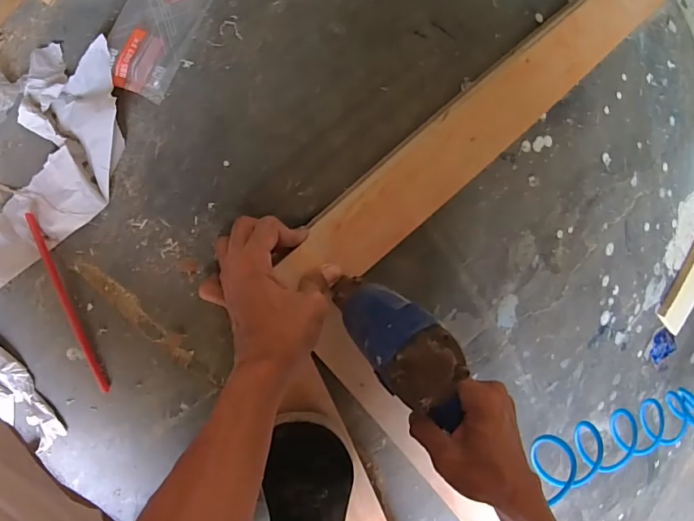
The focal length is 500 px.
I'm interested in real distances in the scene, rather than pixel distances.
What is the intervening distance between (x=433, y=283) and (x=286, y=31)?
28.5 cm

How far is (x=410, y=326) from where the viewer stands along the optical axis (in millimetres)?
311

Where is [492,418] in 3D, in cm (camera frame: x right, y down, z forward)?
(11.5, 11.3, 35.7)

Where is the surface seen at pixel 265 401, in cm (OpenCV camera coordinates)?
(-5.8, 10.2, 35.1)

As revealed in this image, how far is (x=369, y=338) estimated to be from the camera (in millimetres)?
334

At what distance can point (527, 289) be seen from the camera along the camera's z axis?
0.563 meters

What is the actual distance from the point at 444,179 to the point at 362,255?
0.344 feet

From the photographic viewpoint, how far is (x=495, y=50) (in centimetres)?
47.8

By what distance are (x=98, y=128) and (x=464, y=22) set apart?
362 mm

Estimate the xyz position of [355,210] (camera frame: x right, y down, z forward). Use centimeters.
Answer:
(0.8, -4.4, 43.9)

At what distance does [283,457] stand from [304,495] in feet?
0.154

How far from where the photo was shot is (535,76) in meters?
0.455

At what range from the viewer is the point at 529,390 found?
0.608 m

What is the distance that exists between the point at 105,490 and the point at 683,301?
851mm

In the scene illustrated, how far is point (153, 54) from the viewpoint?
38.3 centimetres

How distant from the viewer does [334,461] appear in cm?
50.3

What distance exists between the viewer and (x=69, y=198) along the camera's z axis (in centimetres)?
38.4

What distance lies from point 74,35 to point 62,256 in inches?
8.15
